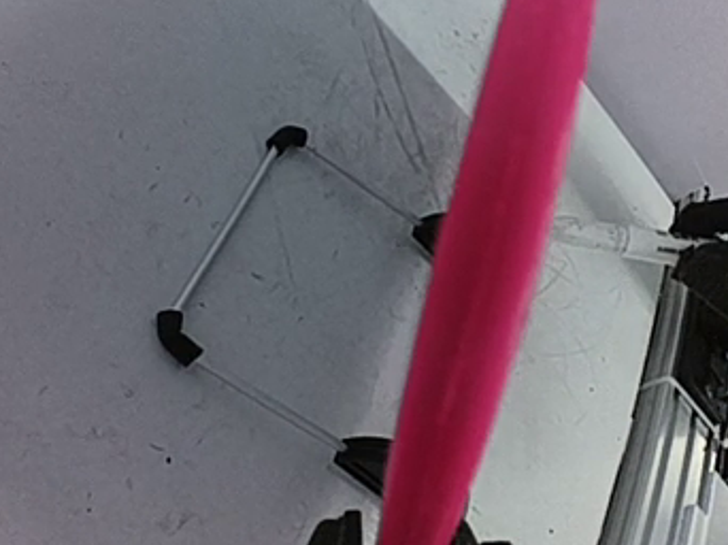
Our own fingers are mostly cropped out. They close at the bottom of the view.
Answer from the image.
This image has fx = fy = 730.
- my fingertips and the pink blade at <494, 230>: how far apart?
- About 7.2 cm
